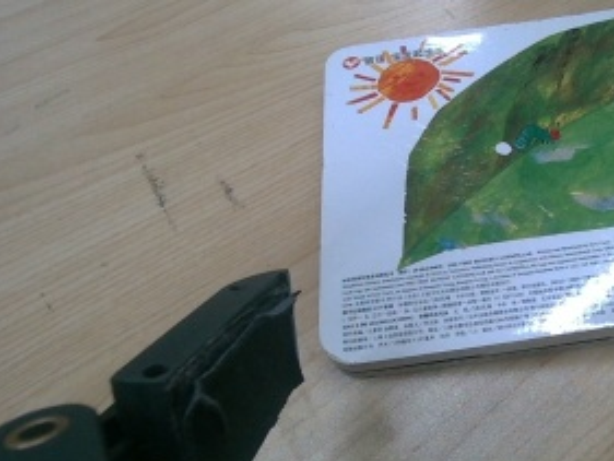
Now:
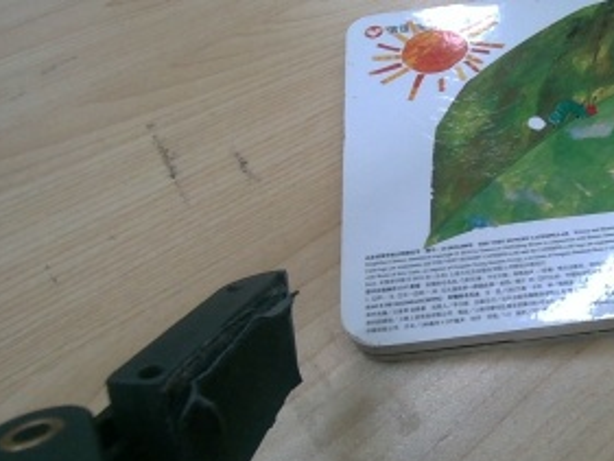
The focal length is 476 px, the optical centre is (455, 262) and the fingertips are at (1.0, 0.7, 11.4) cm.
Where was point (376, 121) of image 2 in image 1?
[353, 148]
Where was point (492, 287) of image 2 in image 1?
[460, 306]
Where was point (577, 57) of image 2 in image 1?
[543, 84]
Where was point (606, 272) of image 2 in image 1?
[566, 289]
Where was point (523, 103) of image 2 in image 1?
[491, 129]
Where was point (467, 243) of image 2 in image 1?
[437, 265]
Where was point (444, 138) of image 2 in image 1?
[417, 164]
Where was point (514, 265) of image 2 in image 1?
[481, 284]
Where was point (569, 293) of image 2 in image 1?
[531, 310]
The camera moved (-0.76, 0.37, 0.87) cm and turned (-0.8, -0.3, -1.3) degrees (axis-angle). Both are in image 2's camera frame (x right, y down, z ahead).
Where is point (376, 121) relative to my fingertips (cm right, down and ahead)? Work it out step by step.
In image 1: (353, 148)
Lens distortion: small
With the camera's turn undone = (353, 148) rotated by (0.8, 0.3, 1.3) degrees = (358, 139)
Shift in x = 358 − 376 = -18 px
Pixels from centre = 358 − 455 = -97 px
Depth = (focal length × move right − pixels from centre × move ahead) / shift = (476 × (-0.76) − (-97) × 0.87) / (-18) = (-361.76 − (-84.39)) / (-18) = -277.37 / (-18) = 15.4 cm
Right of the camera = (x − centre x) × depth / focal length = (376 − 455) × 15.4 / 476 = -2.6 cm
Down from the camera = (y − centre y) × depth / focal length = (121 − 262) × 15.4 / 476 = -4.6 cm
From the fingertips = (right, down, depth) − fingertips = (-2.6, -4.6, 15.4) − (1.0, 0.7, 11.4) = (-3.6, -5.3, 4.0) cm
If I closed now, would that point be between the fingertips? no
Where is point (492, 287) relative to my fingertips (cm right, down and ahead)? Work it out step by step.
In image 1: (460, 306)
Lens distortion: small
With the camera's turn undone = (460, 306) rotated by (0.8, 0.3, 1.3) degrees = (462, 299)
Shift in x = 462 − 492 = -30 px
Pixels from centre = 462 − 455 = 7 px
Depth = (focal length × move right − pixels from centre × move ahead) / shift = (476 × (-0.76) − 7 × 0.87) / (-30) = (-361.76 − 6.09) / (-30) = -367.85 / (-30) = 12.3 cm
Right of the camera = (x − centre x) × depth / focal length = (492 − 455) × 12.3 / 476 = 1.0 cm
Down from the camera = (y − centre y) × depth / focal length = (287 − 262) × 12.3 / 476 = 0.6 cm
From the fingertips = (right, down, depth) − fingertips = (1.0, 0.6, 12.3) − (1.0, 0.7, 11.4) = (0.0, -0.1, 0.9) cm
If I closed now, would that point be between the fingertips? maybe
